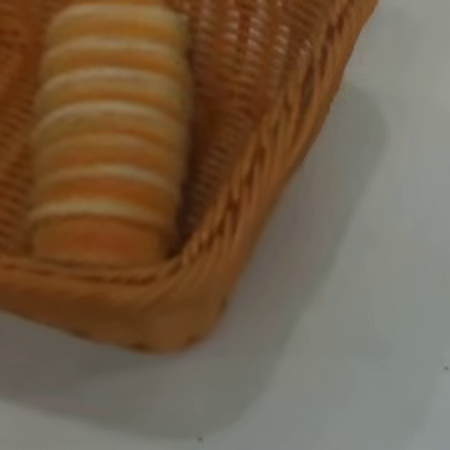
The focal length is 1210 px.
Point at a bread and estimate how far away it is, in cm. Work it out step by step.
Pixel: (115, 97)
Edge pixels: (37, 122), (189, 131)
Span in the image = sqrt((189 - 37)**2 + (131 - 122)**2) = 152 px
Real span ~ 6.0 cm
Distance = focal length * real span / span in the image = 1210 * 6.0 / 152 = 47.8 cm
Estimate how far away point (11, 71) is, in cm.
55.4
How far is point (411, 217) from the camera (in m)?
0.529
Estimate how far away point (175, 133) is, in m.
0.488
